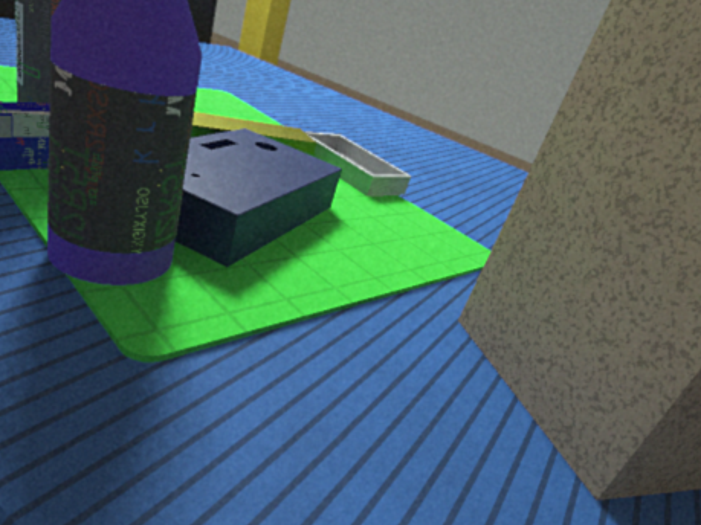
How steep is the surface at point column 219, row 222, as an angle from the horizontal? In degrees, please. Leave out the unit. 90
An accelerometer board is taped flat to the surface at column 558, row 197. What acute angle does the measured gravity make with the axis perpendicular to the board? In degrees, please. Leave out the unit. 90
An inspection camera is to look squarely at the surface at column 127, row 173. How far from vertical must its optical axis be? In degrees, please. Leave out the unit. 90
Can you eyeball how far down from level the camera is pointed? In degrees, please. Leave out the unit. 26
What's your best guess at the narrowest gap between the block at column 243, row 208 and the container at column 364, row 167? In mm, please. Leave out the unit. 50
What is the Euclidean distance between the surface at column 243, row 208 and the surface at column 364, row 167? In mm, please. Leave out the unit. 227
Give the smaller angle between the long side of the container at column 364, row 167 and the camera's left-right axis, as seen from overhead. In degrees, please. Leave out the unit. 48
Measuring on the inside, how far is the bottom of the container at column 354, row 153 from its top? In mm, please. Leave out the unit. 14
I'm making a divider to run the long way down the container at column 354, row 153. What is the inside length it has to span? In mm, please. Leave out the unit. 87
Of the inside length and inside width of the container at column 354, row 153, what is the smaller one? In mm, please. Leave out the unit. 40
